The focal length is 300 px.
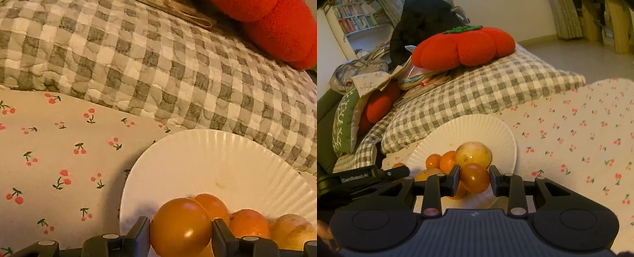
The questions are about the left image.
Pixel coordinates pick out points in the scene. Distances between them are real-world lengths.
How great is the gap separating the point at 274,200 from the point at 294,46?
0.824 feet

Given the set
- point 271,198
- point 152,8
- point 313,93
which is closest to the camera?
point 271,198

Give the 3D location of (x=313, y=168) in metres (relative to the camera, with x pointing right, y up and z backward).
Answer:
(0.213, -0.051, -0.363)

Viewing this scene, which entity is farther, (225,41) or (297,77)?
(297,77)

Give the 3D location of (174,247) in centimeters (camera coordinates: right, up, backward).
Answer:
(0.7, -5.7, -13.3)

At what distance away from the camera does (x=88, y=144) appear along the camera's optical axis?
0.255 m

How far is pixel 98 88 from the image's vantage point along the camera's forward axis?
28.8 cm

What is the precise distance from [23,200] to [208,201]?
5.35 inches

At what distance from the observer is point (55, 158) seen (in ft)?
0.765

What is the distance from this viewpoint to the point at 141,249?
11.4cm

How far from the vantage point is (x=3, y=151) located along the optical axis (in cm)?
21.8

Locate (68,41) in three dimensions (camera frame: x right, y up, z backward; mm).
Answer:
(-86, 84, -266)

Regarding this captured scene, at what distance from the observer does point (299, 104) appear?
1.191 ft

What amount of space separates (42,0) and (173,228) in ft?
0.896

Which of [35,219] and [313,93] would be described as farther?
[313,93]

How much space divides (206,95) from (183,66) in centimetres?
3.9

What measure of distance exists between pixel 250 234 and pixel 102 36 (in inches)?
8.84

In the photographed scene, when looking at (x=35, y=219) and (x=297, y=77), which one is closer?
(x=35, y=219)

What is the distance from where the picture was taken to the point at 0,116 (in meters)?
0.238

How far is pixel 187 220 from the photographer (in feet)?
0.448

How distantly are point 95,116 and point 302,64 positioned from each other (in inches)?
14.37

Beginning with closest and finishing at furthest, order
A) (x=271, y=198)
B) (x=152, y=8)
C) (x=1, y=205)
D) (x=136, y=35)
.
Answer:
1. (x=1, y=205)
2. (x=271, y=198)
3. (x=136, y=35)
4. (x=152, y=8)

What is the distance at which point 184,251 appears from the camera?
133 mm
